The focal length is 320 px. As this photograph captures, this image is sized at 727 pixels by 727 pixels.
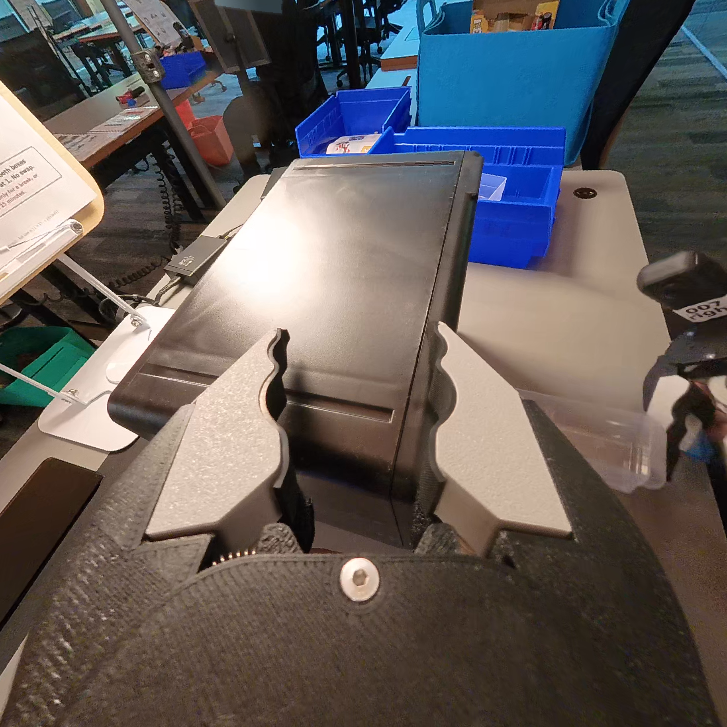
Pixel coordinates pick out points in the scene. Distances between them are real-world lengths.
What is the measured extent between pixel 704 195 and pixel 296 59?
2.38 meters

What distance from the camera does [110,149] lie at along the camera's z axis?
1429 millimetres

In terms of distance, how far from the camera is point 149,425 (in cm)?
15.6

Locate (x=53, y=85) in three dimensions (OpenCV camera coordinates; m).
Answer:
(-2.456, -2.198, 2.507)

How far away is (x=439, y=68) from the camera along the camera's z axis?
0.73 meters

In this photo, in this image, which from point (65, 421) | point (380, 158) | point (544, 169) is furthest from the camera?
point (544, 169)

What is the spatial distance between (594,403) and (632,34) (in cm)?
128.9

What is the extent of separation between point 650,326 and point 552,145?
0.32 meters

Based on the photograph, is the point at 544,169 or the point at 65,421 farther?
the point at 544,169

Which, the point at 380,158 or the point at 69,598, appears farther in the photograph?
the point at 380,158

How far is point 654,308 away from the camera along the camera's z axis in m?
0.40

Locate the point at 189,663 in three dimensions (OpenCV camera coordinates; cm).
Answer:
(-2.3, 3.9, 4.2)

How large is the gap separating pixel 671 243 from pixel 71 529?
2342 millimetres

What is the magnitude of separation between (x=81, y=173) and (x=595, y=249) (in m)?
0.70

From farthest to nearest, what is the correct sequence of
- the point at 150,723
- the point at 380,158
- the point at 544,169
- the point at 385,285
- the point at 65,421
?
the point at 544,169
the point at 65,421
the point at 380,158
the point at 385,285
the point at 150,723

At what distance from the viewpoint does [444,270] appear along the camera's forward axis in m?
0.17

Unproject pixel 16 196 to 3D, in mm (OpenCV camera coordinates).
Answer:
(-380, -183, 346)

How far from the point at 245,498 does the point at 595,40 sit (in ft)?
3.15

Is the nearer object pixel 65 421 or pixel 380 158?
pixel 380 158

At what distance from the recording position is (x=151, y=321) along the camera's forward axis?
0.51 metres

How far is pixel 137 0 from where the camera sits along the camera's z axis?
1.97 m

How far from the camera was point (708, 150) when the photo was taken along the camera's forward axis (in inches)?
79.80

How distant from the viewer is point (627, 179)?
1.97 m
